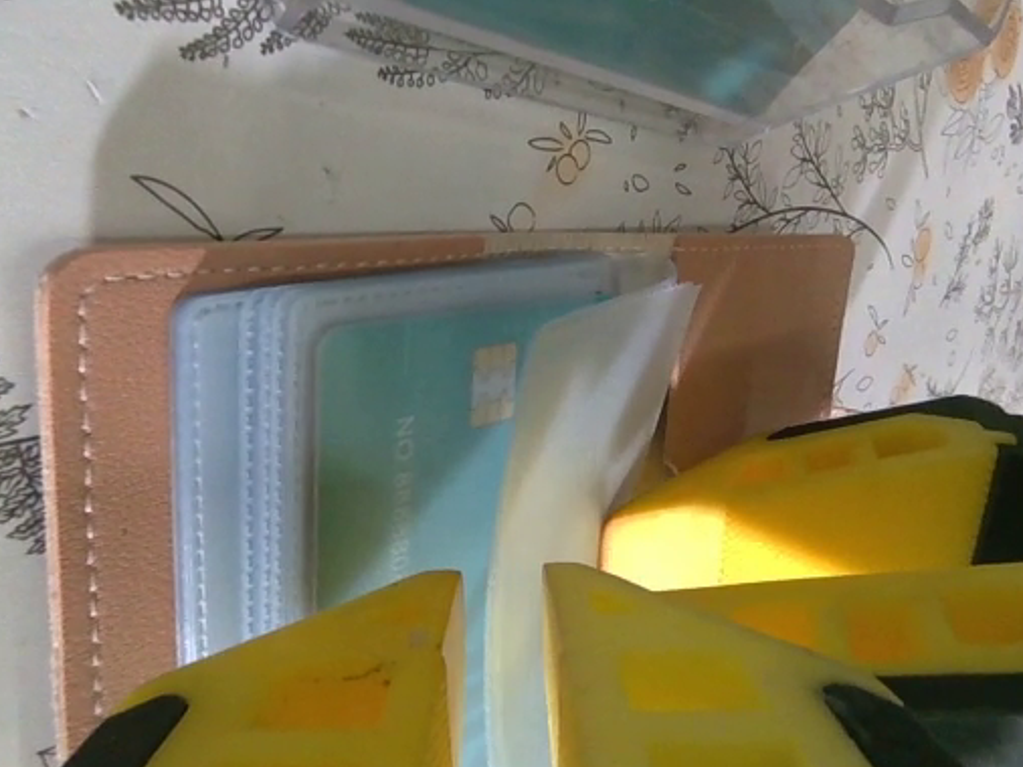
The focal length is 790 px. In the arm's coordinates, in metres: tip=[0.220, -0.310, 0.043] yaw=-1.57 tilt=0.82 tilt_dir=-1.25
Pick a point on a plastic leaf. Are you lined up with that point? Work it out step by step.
Plastic leaf: pixel (585, 419)
Spot straight below the gripper: (430, 564)
Gap right in the image: about 0.032 m
Gap up in the image: about 0.011 m
Image right, in the arm's axes = (cos(yaw), sin(yaw)) = (cos(-1.57), sin(-1.57)) = (0.001, -1.000)
Image up, in the arm's axes = (-sin(yaw), cos(yaw)) = (1.000, 0.001)
Move = gap right * image right + gap up * image up = 0.032 * (0.001, -1.000) + 0.011 * (1.000, 0.001) = (0.011, -0.032) m
Goal = tip + move = (0.220, -0.310) + (0.011, -0.032) = (0.231, -0.342) m
Length of the move = sqrt(0.011^2 + (-0.032)^2) = 0.034 m
Lined up (within 0.02 m)? 0.034 >= 0.02, so no
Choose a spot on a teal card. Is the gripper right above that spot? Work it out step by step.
Teal card: pixel (413, 438)
Spot straight below the gripper: (430, 564)
Gap right in the image: about -0.002 m
Gap up in the image: about 0.018 m
Image right, in the arm's axes = (cos(yaw), sin(yaw)) = (cos(-1.57), sin(-1.57)) = (0.001, -1.000)
Image up, in the arm's axes = (-sin(yaw), cos(yaw)) = (1.000, 0.001)
Move = gap right * image right + gap up * image up = -0.002 * (0.001, -1.000) + 0.018 * (1.000, 0.001) = (0.018, 0.002) m
Goal = tip + move = (0.220, -0.310) + (0.018, 0.002) = (0.238, -0.308) m
Length of the move = sqrt(0.018^2 + 0.002^2) = 0.018 m
Lined up (within 0.02 m)? 0.018 < 0.02, so yes
